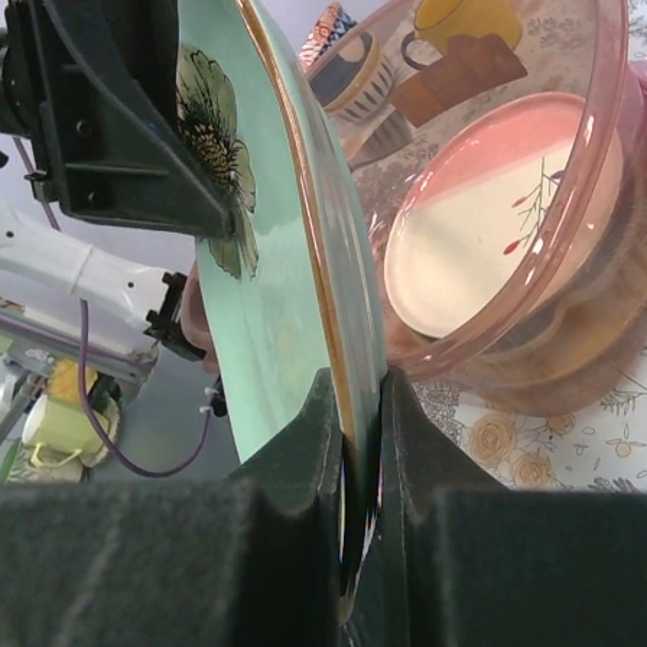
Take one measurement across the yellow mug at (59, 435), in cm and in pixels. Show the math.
Real size ≈ 11.9 cm
Opposite edges: (43, 394), (70, 461)
Size in pixels = √((70 − 43)² + (461 − 394)²) = 72 px
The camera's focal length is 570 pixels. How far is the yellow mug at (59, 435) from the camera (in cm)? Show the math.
Depth = focal length × real size ÷ size in pixels = 570 × 11.9 ÷ 72 = 94.2 cm
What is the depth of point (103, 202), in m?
0.24
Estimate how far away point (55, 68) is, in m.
0.22
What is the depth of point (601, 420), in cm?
36.2
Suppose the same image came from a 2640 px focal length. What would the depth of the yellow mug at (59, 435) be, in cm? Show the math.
Depth = focal length × real size ÷ size in pixels = 2640 × 11.9 ÷ 72 = 436.3 cm
